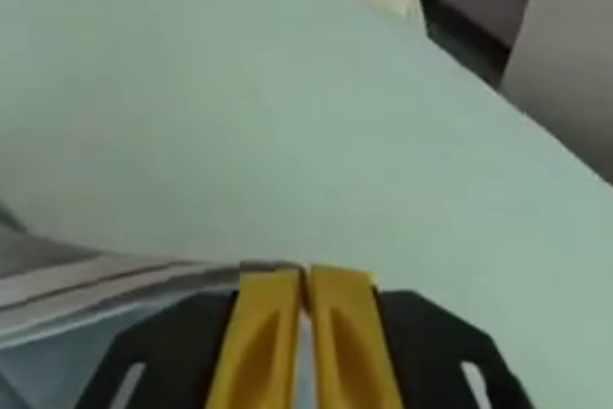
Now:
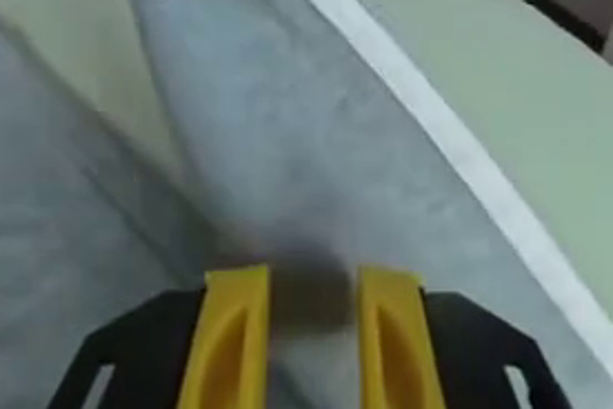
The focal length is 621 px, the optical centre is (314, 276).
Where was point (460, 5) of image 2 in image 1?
[365, 45]
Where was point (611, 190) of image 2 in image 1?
[519, 242]
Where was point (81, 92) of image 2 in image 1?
out of view
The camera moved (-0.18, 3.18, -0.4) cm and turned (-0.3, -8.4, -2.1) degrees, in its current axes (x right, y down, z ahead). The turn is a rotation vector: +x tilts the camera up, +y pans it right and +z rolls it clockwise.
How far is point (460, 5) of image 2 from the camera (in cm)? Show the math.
Match in image 1: (365, 45)
Lens distortion: too large to triangulate
Estimated depth ≈ 42.4 cm
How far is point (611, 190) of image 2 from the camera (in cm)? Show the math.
Match in image 1: (519, 242)
Lens distortion: too large to triangulate
Estimated depth ≈ 31.7 cm
